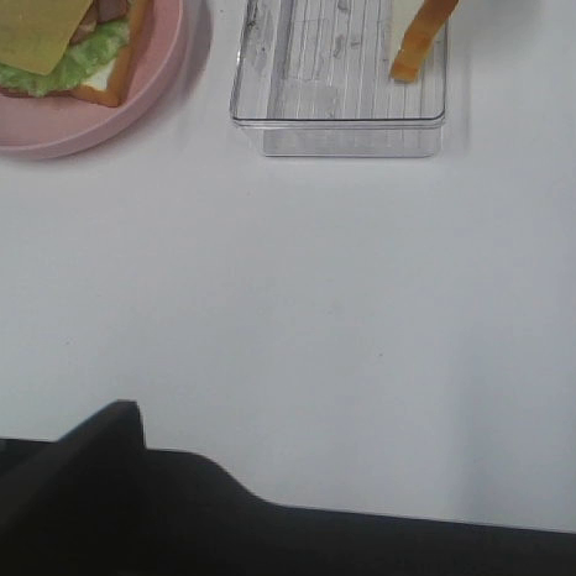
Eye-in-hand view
Compute the lateral displacement of the pink plate located at (53, 126) from the center of the fingertips. Reply in plain English.
Should be 8 in to the left.
What's the straight-line gap from fingertip to the sandwich located at (26, 48)? Reply in plain English.
It's 16 in.
Work out how far left or right the bread located at (105, 87) is from the claw. Reply in plain English.
From here, 6 in to the left.
Is the gripper going to be short of the bread located at (105, 87) even after moving 6.7 in in the direction it points?
Yes
Along the approach axis, how far is the pink plate located at (53, 126) ahead of the jaws? Reply in plain English.
The pink plate located at (53, 126) is 14 in ahead.
